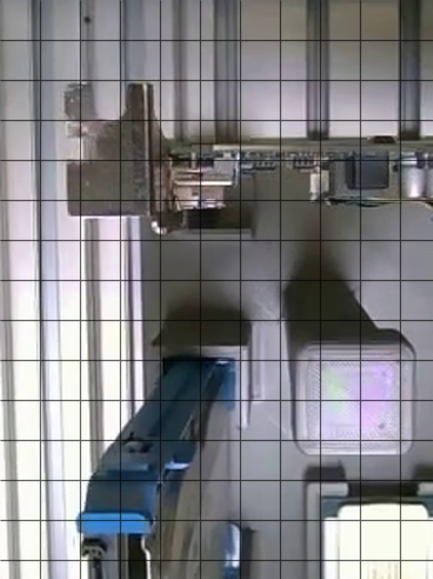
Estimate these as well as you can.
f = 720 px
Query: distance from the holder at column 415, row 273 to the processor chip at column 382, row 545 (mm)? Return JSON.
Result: {"result_mm": 110}
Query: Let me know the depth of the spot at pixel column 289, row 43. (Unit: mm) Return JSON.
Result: {"result_mm": 288}
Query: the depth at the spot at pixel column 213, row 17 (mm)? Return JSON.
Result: {"result_mm": 289}
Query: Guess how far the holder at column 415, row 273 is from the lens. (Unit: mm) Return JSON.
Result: {"result_mm": 293}
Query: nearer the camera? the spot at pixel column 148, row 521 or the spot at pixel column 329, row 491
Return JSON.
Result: {"result": "spot at pixel column 148, row 521"}
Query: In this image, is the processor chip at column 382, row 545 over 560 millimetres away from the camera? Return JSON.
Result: {"result": false}
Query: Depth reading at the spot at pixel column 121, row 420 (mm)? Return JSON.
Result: {"result_mm": 321}
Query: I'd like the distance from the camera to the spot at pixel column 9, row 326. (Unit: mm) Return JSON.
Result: {"result_mm": 318}
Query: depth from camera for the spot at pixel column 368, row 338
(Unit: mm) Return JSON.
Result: {"result_mm": 162}
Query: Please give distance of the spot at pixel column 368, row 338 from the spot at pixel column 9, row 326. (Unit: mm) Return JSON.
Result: {"result_mm": 199}
